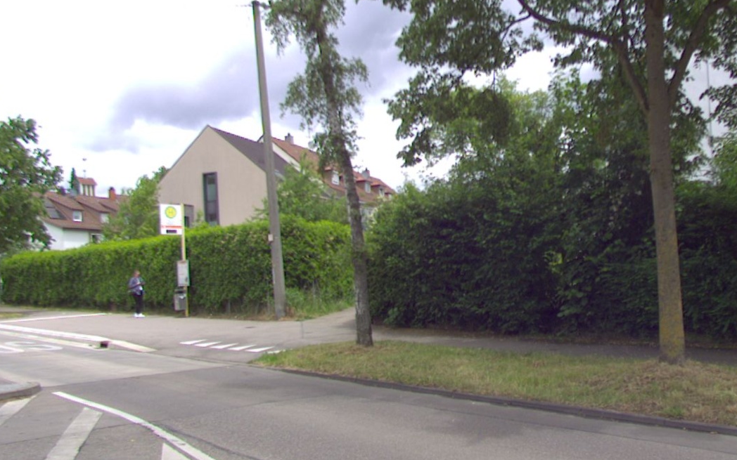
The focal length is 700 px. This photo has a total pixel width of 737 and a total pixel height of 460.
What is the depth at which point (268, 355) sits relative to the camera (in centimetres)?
1601

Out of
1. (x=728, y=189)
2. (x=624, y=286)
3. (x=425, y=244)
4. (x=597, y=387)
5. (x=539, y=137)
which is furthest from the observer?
(x=425, y=244)

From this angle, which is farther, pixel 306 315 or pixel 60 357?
pixel 306 315

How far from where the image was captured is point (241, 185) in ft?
172

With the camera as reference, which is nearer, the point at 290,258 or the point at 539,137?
the point at 539,137

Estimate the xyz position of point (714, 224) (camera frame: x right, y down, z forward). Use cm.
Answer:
(585, -11, 1124)

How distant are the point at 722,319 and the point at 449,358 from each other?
4720 mm

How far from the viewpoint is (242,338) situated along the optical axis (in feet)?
65.9

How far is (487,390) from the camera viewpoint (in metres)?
9.26

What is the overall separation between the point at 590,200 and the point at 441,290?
405 cm

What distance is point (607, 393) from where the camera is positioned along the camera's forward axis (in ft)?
26.5

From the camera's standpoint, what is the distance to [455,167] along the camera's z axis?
49.6ft

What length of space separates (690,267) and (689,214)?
107 cm

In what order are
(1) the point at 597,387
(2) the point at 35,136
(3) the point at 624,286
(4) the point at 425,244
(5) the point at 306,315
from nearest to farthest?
1. (1) the point at 597,387
2. (3) the point at 624,286
3. (4) the point at 425,244
4. (5) the point at 306,315
5. (2) the point at 35,136

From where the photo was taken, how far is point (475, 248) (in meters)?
14.5

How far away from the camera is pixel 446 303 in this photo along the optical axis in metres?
15.4

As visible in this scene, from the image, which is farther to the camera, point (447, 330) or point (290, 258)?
point (290, 258)

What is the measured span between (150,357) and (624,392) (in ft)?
41.3

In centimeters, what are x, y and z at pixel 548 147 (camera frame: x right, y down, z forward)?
(348, -156, 1331)

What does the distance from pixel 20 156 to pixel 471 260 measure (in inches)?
1037

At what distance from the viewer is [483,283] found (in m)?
14.5

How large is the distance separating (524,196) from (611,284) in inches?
110

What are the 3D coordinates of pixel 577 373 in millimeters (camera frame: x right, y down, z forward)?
(2974, 1998, 9626)
